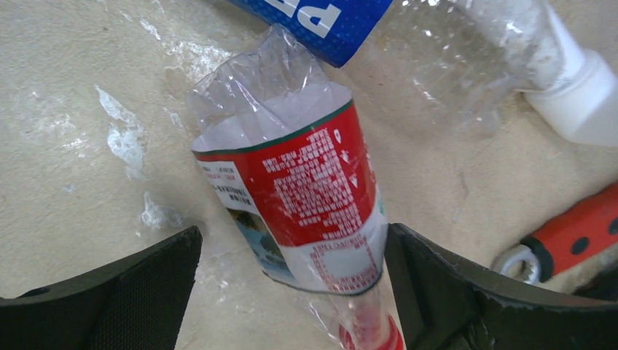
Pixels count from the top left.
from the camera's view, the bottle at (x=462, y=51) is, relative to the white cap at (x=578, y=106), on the left.
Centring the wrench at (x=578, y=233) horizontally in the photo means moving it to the left.
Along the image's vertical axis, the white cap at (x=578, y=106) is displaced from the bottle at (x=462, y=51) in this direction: down.
